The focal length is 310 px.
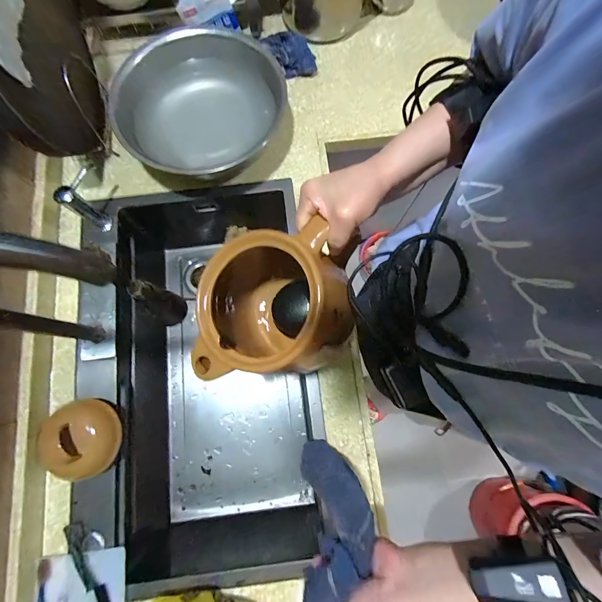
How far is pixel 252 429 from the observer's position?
757 millimetres

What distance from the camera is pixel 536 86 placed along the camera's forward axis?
0.636 feet

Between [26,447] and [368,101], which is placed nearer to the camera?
[26,447]

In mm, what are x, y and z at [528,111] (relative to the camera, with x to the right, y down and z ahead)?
(149, -124, 202)

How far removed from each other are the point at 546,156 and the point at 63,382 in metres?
0.74

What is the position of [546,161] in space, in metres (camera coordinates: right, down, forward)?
(0.146, -0.083, 0.183)

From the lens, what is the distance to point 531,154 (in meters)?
0.19

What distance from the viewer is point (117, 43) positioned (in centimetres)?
72.5

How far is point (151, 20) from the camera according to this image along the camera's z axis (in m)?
0.68

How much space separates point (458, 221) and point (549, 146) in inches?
2.79

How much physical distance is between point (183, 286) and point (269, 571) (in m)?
0.65

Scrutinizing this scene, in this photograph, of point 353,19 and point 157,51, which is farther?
point 353,19

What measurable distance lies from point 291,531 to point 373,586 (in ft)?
1.01

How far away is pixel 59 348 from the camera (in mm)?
583

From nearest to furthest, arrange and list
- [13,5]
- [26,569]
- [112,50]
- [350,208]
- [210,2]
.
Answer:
1. [350,208]
2. [13,5]
3. [26,569]
4. [210,2]
5. [112,50]

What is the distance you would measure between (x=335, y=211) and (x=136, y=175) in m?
0.56

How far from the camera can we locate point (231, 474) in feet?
2.37

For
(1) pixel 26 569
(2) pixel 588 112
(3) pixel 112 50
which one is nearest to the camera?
(2) pixel 588 112

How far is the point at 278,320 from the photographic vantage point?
495mm

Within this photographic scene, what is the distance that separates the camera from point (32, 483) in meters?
0.52

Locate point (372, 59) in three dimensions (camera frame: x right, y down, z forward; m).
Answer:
(0.169, -0.569, 0.724)

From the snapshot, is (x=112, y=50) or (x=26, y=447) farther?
(x=112, y=50)

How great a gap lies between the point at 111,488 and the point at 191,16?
3.081 ft
